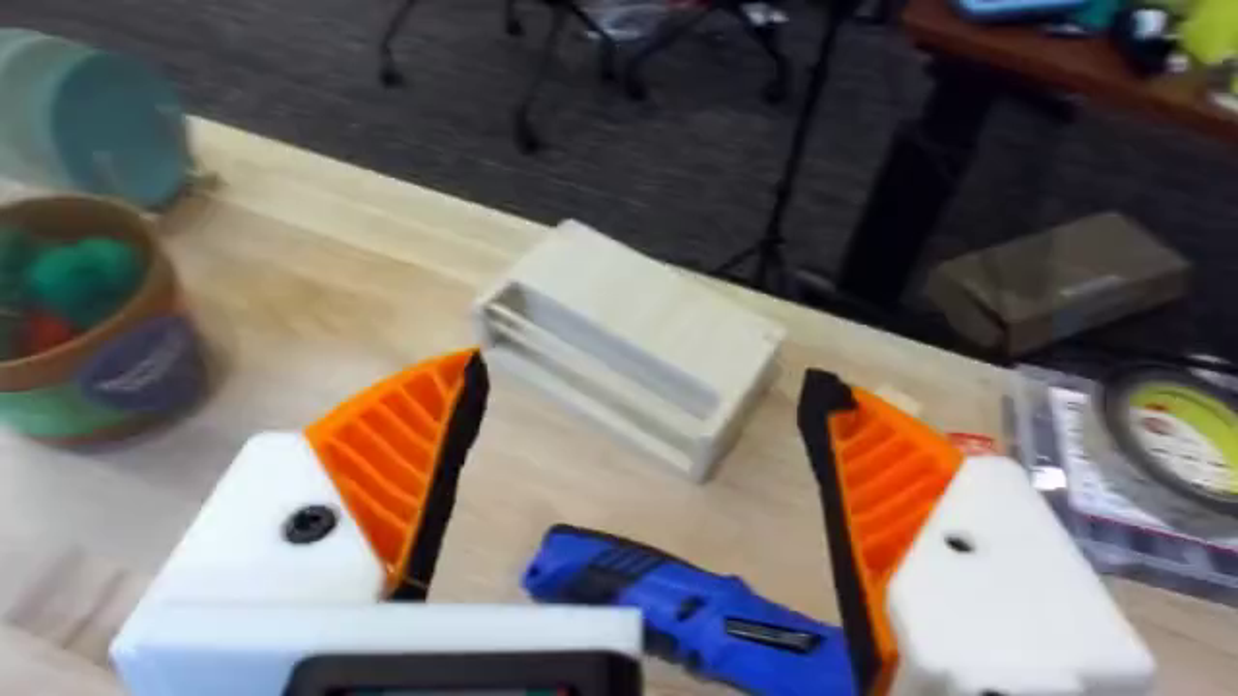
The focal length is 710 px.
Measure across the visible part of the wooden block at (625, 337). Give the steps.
Real size: about 12.2 cm
Edges: (581, 414), (667, 265)
Size in pixels = sqrt((667 - 581)^2 + (414 - 265)^2) = 172 px
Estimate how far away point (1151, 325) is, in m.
1.854
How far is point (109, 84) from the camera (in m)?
0.506
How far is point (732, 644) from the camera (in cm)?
35.5
